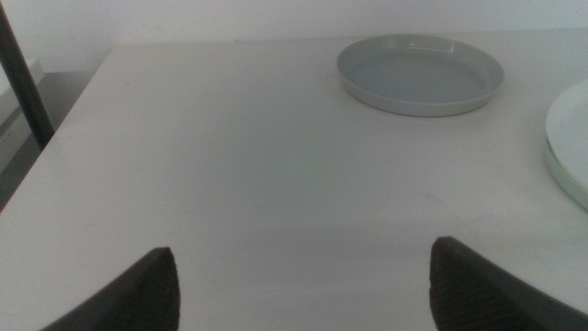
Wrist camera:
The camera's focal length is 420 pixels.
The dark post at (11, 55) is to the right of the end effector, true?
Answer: No.
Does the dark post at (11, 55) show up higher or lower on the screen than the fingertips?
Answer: Higher.
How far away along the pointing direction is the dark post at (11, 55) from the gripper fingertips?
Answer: 27 centimetres.
